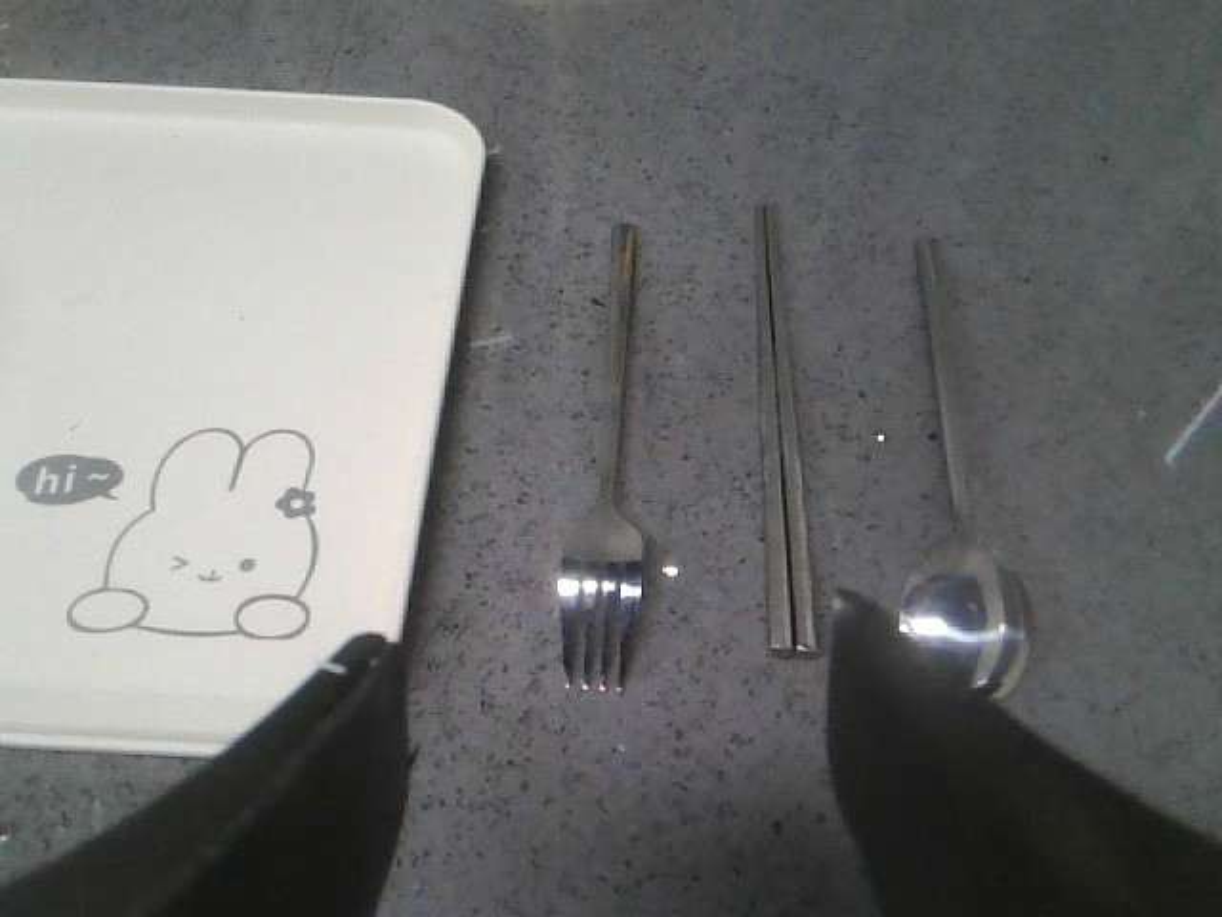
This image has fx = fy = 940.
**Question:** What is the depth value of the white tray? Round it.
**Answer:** 13 inches, roughly.

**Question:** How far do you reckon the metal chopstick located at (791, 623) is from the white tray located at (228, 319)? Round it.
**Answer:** My estimate is 9 inches.

